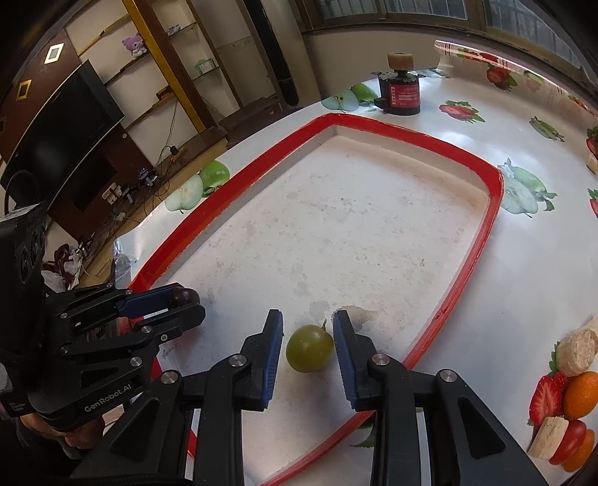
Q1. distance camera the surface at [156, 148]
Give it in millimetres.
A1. 1496 millimetres.

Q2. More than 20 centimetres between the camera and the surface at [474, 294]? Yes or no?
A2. No.

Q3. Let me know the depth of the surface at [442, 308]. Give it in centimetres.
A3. 10.6 centimetres.

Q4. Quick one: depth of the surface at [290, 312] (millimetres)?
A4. 152 millimetres.

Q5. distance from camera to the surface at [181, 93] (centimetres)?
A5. 127.0 centimetres.

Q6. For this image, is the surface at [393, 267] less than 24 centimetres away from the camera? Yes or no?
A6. Yes.

